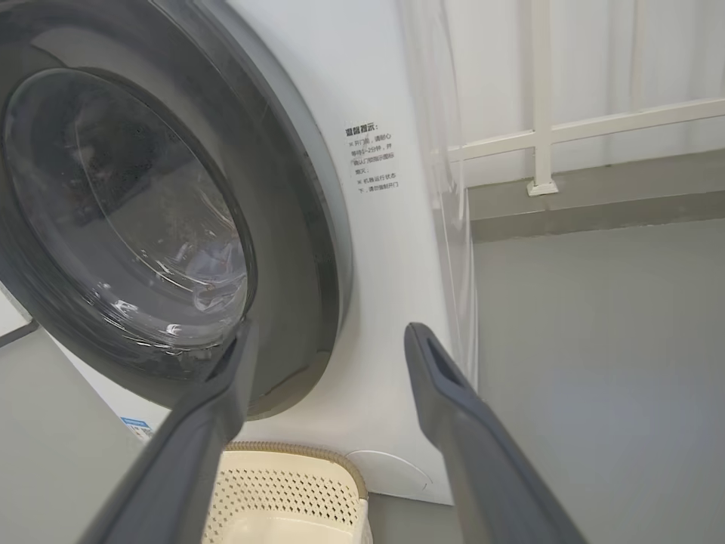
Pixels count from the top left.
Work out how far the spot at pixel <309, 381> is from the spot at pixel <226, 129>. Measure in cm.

21.4 cm

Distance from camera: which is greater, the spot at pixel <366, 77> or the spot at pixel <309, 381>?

The spot at pixel <309, 381>

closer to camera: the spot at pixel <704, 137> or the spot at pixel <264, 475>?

The spot at pixel <264, 475>

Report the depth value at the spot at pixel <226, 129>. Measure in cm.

22.0 cm

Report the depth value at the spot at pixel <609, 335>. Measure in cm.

66.0 cm

